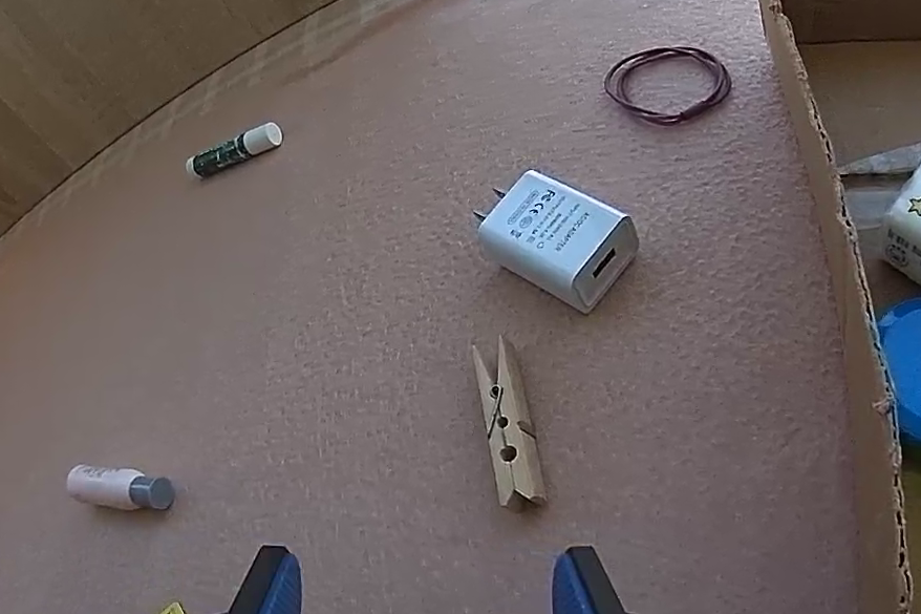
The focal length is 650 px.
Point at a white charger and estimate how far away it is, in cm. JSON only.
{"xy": [545, 233], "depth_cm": 21.6}
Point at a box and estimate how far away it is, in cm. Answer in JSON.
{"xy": [901, 24], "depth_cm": 18.2}
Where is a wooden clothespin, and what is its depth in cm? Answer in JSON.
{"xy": [511, 431], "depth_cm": 20.7}
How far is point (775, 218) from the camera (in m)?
0.199
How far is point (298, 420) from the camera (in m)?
0.269
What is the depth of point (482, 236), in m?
0.232
